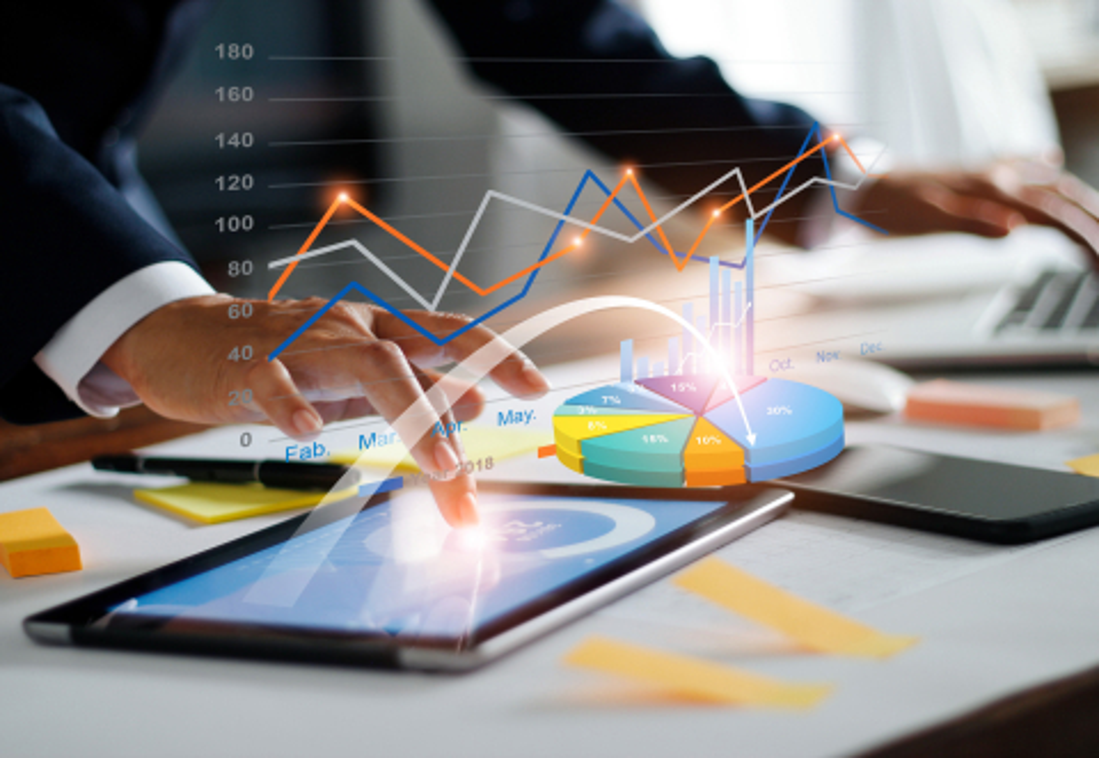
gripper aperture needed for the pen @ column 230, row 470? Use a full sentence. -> The width of the pen @ column 230, row 470 is 1.0 cm.
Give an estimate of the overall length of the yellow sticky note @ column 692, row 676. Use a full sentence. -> In the real world, the longest dimension of the yellow sticky note @ column 692, row 676 is about 8.0 cm.
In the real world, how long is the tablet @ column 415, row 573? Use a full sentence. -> Measured along its longest side, the tablet @ column 415, row 573 is about 28.3 cm.
